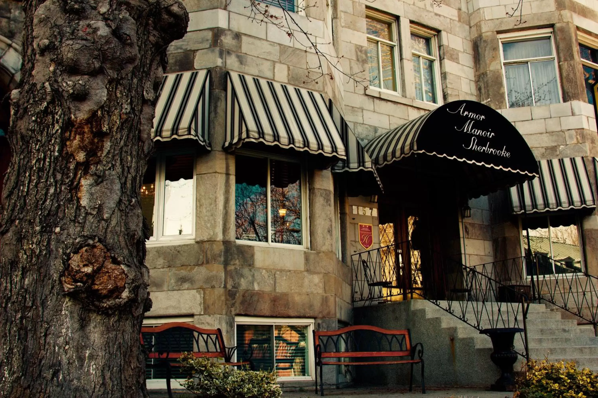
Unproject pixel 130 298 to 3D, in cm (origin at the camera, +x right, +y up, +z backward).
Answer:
(-109, -65, -415)

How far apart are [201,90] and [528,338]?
6.56 metres

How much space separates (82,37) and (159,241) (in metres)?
5.55

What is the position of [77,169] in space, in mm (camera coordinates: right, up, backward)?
(-1494, 202, -4316)

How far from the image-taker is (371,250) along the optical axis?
39.6ft

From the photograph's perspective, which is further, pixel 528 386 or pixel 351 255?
pixel 351 255

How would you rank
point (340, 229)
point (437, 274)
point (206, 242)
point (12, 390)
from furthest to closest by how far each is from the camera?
point (437, 274)
point (340, 229)
point (206, 242)
point (12, 390)

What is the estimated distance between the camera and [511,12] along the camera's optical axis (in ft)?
52.2

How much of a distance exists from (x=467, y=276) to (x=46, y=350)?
424 inches

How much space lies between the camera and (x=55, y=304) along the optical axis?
4.04m

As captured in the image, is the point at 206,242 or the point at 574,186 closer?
the point at 206,242

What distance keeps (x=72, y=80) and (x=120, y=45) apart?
440 millimetres

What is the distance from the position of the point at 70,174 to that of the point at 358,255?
28.5 feet

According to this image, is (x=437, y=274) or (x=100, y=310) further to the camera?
(x=437, y=274)

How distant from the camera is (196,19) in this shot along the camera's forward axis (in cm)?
1048

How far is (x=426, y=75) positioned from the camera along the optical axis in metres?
15.3

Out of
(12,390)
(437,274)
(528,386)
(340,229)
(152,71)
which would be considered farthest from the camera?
(437,274)

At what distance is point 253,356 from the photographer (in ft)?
31.1

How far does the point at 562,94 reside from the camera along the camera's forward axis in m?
15.0

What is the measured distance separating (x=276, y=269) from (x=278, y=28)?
418 cm

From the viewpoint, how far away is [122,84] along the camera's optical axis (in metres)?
4.59

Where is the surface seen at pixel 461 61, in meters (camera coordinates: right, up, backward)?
(3.96, 3.35, -15.55)

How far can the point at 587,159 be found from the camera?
14273mm
